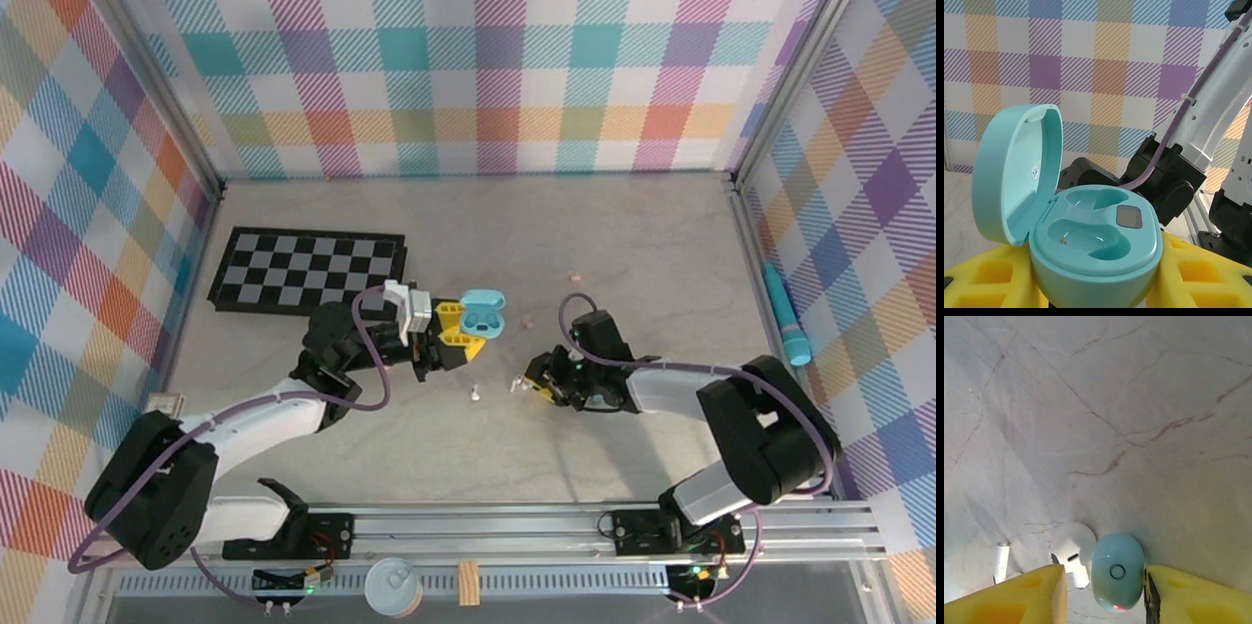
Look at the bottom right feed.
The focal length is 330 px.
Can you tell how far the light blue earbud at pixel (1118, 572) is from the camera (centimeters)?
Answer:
Around 9.1 cm
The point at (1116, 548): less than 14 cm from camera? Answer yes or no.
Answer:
Yes
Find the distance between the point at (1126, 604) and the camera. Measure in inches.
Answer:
Around 3.7 in
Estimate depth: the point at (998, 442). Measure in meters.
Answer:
Around 0.137 m
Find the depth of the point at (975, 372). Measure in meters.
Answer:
Around 0.128 m
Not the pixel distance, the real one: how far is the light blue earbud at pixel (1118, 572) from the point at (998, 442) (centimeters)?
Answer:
Around 7.6 cm
